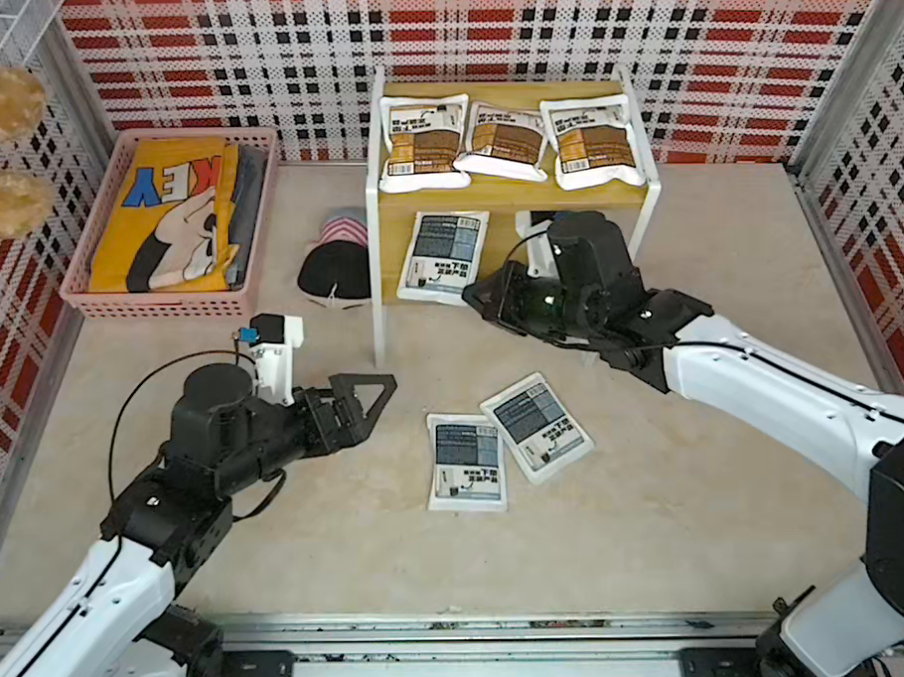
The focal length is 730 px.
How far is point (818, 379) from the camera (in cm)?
52.2
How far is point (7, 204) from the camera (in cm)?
64.7
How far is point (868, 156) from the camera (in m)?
1.118
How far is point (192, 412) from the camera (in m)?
0.582
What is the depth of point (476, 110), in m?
0.808
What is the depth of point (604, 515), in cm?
87.3
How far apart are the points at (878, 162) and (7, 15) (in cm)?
118.1
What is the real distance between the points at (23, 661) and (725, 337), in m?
0.550
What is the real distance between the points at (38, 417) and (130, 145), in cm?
43.4
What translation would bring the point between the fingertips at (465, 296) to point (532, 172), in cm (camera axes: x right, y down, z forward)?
6.5, -13.5, -9.7
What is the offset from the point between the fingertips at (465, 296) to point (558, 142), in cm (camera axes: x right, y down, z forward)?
9.6, -16.9, -6.9
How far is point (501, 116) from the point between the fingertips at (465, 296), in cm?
20.9
